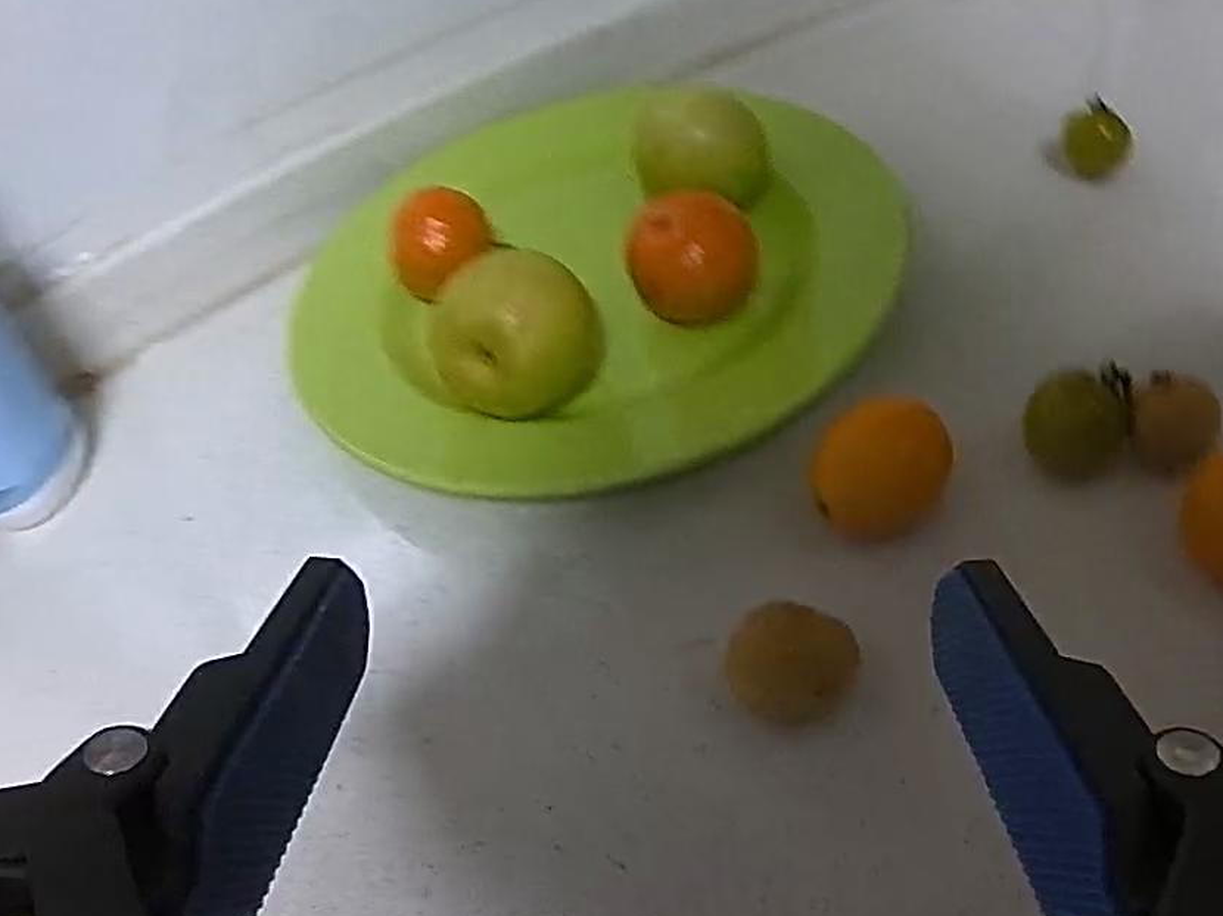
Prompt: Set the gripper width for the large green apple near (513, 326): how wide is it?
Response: Best guess: 4.9 cm.

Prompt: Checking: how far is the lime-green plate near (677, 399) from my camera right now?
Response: Roughly 25.7 cm.

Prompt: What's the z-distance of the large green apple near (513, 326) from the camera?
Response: About 24.7 cm.

